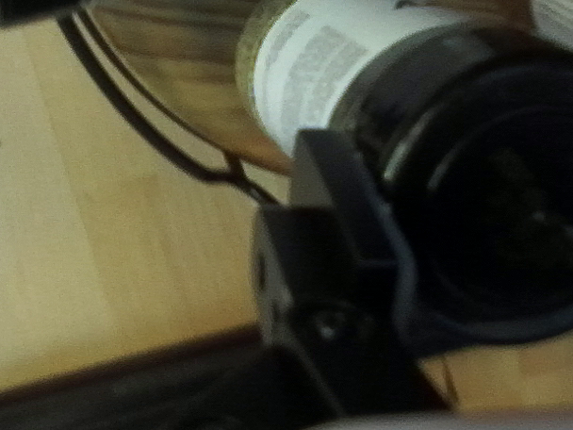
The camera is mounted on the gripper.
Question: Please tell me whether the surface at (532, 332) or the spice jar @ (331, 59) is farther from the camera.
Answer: spice jar @ (331, 59)

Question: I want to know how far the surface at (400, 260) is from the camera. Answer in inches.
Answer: 4.9

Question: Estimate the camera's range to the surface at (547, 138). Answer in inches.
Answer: 5.9

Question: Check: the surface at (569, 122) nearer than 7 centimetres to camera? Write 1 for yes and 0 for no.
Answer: 0

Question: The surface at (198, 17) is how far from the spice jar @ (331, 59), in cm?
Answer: 9.3

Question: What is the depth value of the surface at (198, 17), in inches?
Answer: 10.8

